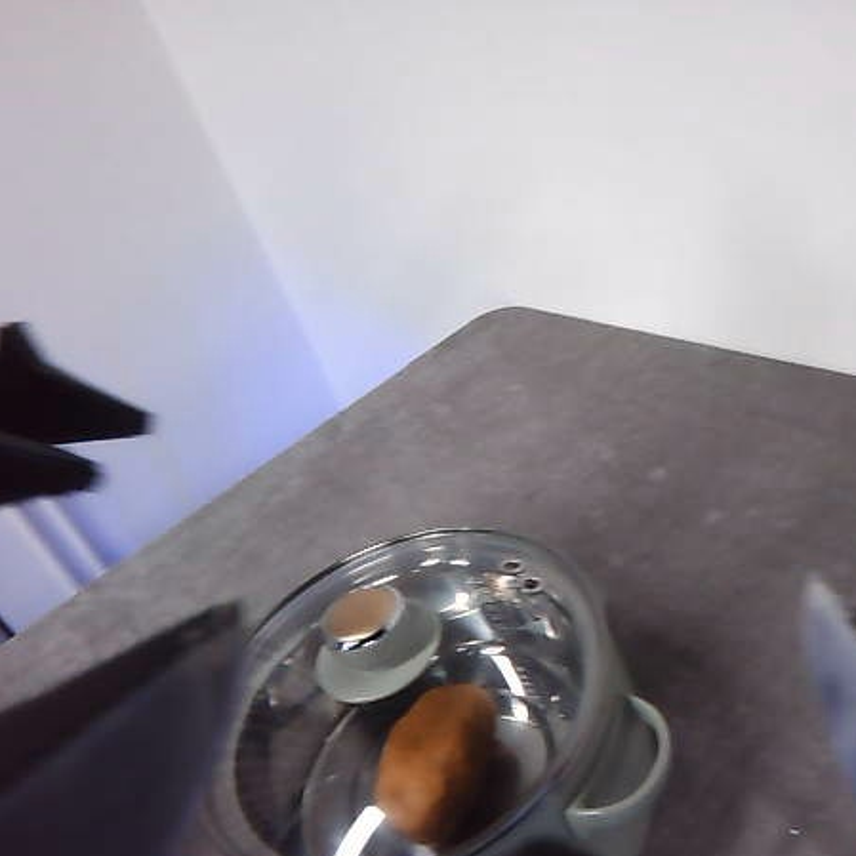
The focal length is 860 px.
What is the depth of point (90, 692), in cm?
9.5
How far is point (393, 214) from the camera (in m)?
1.201
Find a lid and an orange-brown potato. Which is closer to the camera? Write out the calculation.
Lid: pixel (307, 773), depth ≈ 52.6 cm
Orange-brown potato: pixel (437, 748), depth ≈ 47.7 cm
Depths: 47.7 < 52.6
Closer: orange-brown potato
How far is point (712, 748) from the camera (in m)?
0.546
